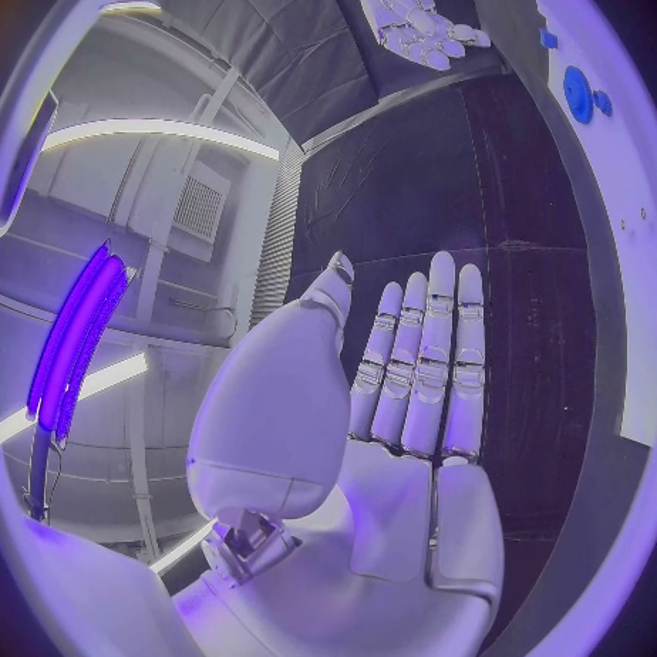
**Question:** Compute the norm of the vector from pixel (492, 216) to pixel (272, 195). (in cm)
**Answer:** Close to 180.8 cm.

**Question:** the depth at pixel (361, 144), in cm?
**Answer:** Roughly 92.2 cm from the viewpoint.

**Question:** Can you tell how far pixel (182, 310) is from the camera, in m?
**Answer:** Its depth is about 1.816 m.

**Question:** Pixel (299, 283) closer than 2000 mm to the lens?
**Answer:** Yes

